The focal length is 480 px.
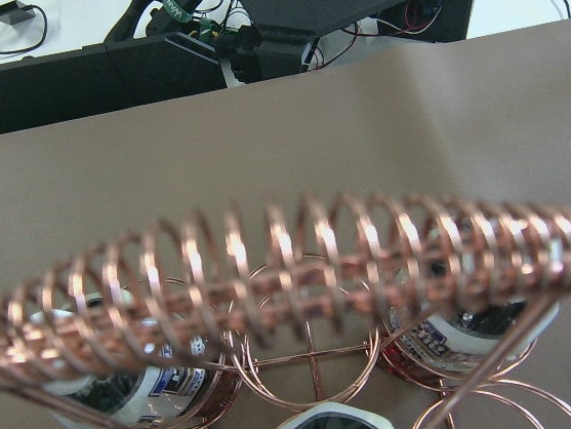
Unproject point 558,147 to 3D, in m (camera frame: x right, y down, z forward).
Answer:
(0.240, -0.059, 0.427)

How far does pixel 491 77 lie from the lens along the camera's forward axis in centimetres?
46.7

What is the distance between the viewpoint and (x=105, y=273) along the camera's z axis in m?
0.076

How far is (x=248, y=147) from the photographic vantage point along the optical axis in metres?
0.462

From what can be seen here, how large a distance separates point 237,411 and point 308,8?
39.3cm

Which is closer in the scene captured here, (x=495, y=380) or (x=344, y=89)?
(x=495, y=380)

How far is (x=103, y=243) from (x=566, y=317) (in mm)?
381

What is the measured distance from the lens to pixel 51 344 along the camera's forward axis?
72 millimetres

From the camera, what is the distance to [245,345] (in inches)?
14.61

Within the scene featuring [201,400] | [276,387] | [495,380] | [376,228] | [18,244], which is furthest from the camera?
[18,244]

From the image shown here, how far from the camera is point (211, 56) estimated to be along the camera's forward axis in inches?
19.87

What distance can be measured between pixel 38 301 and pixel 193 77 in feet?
1.548

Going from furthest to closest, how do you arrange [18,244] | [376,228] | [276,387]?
[18,244] → [376,228] → [276,387]

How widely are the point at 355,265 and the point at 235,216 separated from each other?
0.363m

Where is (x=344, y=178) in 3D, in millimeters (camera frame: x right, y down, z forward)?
(54, -33, 436)

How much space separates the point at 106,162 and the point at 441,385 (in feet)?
1.187

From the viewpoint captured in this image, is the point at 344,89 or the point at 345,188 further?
the point at 344,89

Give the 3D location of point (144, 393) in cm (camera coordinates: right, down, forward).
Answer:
(-6.0, 7.6, 20.2)

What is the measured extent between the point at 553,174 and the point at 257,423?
319 millimetres

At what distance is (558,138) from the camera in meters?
0.431

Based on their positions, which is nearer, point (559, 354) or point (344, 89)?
point (559, 354)

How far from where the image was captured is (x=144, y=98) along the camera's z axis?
1.759ft

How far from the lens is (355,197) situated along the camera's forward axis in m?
0.426
